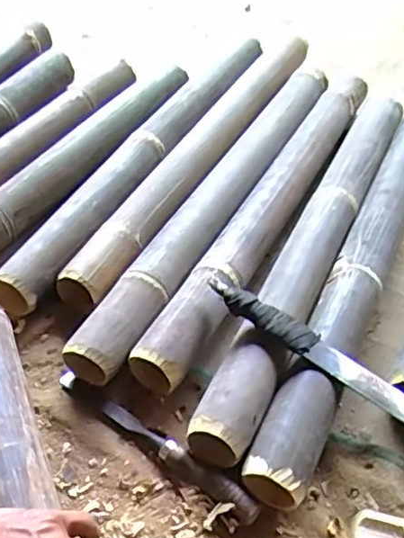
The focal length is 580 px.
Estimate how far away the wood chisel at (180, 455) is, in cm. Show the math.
Edges: (103, 403), (258, 517)
True size ≈ 18.9 cm
Size in the image = √((258 − 103)² + (517 − 403)²) = 192 px
Depth = focal length × true size ÷ size in the image = 580 × 18.9 ÷ 192 = 57.1 cm
